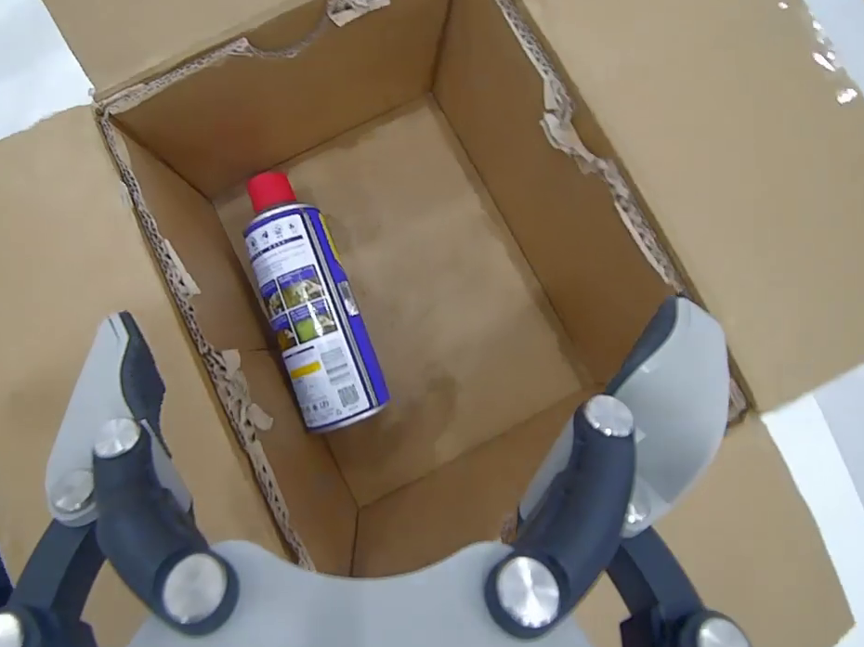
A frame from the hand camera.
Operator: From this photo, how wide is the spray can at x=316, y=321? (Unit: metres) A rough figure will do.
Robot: About 0.06 m.
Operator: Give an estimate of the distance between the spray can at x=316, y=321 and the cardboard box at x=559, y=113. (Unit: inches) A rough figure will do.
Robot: I get 8 in.
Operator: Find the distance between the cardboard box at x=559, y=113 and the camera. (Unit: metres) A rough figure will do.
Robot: Looks like 0.24 m.
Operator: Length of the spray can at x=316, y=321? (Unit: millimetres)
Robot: 192 mm or so.
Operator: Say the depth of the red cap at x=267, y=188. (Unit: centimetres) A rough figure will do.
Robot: It's 33 cm away.
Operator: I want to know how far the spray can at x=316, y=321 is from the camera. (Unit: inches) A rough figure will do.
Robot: Roughly 12 in.
